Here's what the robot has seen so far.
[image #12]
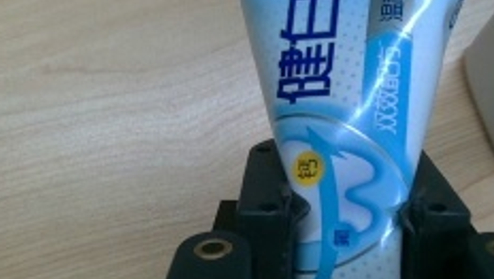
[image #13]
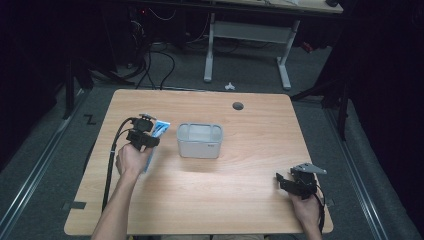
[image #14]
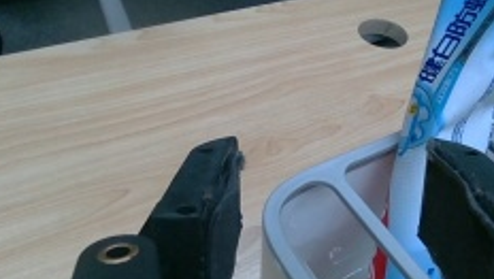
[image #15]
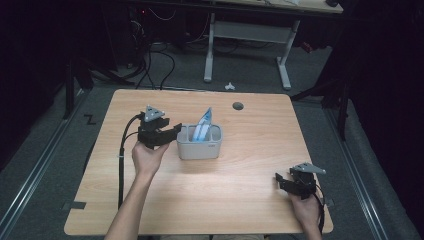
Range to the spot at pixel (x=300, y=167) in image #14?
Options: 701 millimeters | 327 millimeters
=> 327 millimeters
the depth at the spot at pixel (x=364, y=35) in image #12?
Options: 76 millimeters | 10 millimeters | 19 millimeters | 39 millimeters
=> 76 millimeters
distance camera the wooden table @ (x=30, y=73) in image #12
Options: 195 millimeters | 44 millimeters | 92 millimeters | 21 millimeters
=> 195 millimeters
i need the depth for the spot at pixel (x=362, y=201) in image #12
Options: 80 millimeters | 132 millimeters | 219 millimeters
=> 80 millimeters
